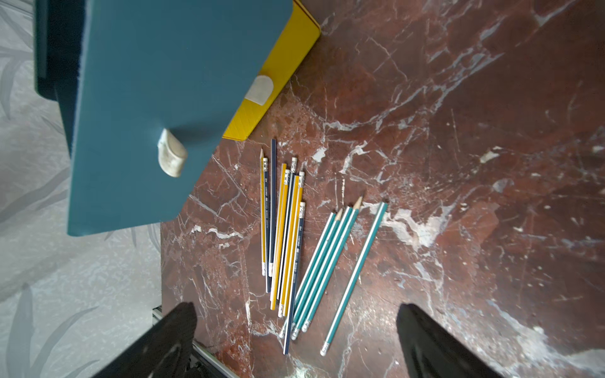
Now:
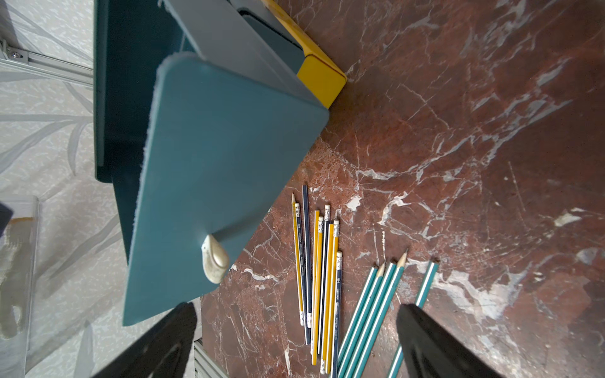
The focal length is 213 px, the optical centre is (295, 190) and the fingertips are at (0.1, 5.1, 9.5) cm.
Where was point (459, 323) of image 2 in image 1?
[400, 255]
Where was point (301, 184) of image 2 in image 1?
[271, 139]
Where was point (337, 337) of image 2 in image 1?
[295, 281]
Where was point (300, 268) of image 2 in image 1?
[265, 221]
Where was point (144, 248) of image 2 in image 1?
[89, 134]
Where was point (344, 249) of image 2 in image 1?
[307, 200]
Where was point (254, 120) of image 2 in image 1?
out of view
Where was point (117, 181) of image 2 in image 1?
[62, 98]
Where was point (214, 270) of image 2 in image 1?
[171, 159]
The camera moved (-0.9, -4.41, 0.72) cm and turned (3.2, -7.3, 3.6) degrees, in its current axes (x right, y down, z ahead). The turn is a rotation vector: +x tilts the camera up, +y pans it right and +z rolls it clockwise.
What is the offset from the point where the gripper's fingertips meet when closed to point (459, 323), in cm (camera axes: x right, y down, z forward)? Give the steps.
In image 1: (400, 255)
Lens distortion: small
Corrected for the turn = (400, 255) rotated by (-3.2, 7.3, -3.6) degrees = (443, 266)
Disparity in y = 266 - 323 = -57 px
Pixels from centre = 266 - 190 = 76 px
Depth = (focal length × move down - pixels from centre × move ahead) / disparity = (213 × (-4.41) - 76 × 0.72) / (-57) = (-939.33 - 54.72) / (-57) = -994.05 / (-57) = 17.4 cm
Right of the camera ≈ 13.5 cm
Down from the camera ≈ 10.2 cm
From the fingertips = (right, down, depth) - fingertips = (13.5, 10.2, 17.4) - (0.1, 5.1, 9.5) = (13.4, 5.1, 7.9) cm
Between the fingers? no
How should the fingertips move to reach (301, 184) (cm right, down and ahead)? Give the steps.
In image 1: (271, 139)
Lens distortion: small, but non-square pixels can throw off triangulation
Estimated depth ≈ 32.0 cm
Right of the camera = (x - centre x) × depth / focal length = (301 - 295) × 32.0 / 213 = 0.9 cm
Down from the camera = (y - centre y) × depth / focal length = (184 - 190) × 32.0 / 213 = -0.9 cm
From the fingertips = (right, down, depth) - fingertips = (0.9, -0.9, 32.0) - (0.1, 5.1, 9.5) = (0.8, -6.0, 22.5) cm
Between the fingers? no
